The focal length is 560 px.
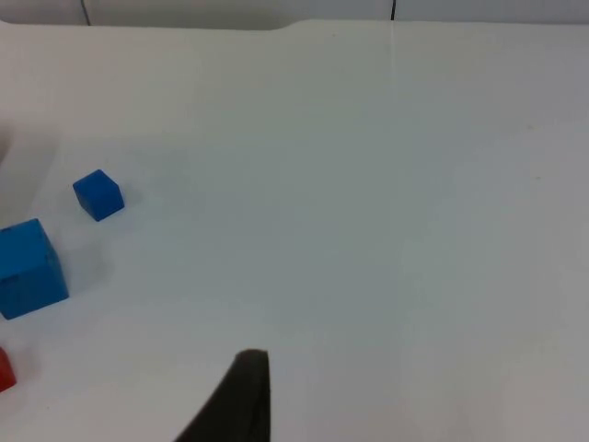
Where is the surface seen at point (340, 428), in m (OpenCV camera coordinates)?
(0.033, 0.133, 0.391)

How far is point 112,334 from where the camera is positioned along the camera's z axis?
43.9 centimetres

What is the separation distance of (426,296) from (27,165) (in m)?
0.404

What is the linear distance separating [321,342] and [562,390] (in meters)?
0.177

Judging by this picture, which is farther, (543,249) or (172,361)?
(543,249)

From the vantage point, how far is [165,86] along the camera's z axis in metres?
0.644

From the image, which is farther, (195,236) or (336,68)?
(336,68)

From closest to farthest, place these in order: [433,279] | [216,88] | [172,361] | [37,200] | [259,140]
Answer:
1. [172,361]
2. [433,279]
3. [37,200]
4. [259,140]
5. [216,88]

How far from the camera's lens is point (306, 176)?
0.550 meters

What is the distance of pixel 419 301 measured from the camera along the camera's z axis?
0.458 m

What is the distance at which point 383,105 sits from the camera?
0.620 m

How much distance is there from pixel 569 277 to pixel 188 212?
33.6 centimetres

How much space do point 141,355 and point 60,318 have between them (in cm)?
7.7

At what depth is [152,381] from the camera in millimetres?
414

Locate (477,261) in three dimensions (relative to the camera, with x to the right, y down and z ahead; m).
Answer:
(0.158, 0.021, 0.483)

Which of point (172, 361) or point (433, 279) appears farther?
point (433, 279)

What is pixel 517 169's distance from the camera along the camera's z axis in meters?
0.554

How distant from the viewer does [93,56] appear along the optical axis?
2.232ft

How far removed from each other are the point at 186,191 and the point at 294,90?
19.1 cm

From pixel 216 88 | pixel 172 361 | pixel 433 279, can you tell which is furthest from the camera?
pixel 216 88

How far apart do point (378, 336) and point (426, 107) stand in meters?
0.295

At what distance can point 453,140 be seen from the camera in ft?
1.914

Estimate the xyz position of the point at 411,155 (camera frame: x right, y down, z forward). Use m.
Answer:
(0.120, -0.083, 0.569)
